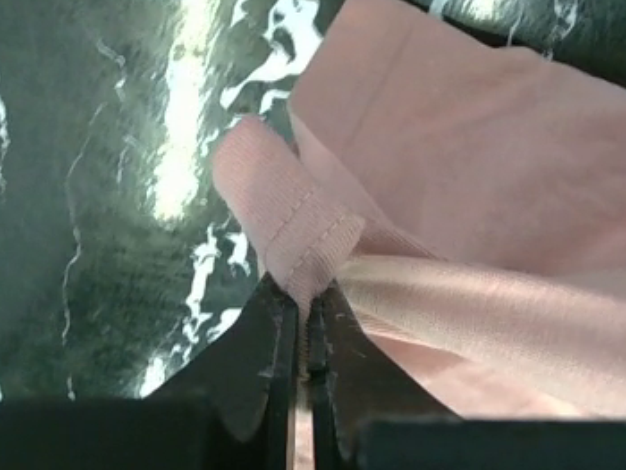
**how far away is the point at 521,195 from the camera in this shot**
Close to 24.2 centimetres.

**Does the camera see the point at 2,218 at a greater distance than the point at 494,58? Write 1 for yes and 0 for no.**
1

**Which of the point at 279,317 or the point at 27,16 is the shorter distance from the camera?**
That would be the point at 279,317.

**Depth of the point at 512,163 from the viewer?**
24.2 centimetres, roughly.

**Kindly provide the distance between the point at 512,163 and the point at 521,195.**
About 1.2 centimetres.

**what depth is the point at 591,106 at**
Somewhere near 24.4 centimetres.

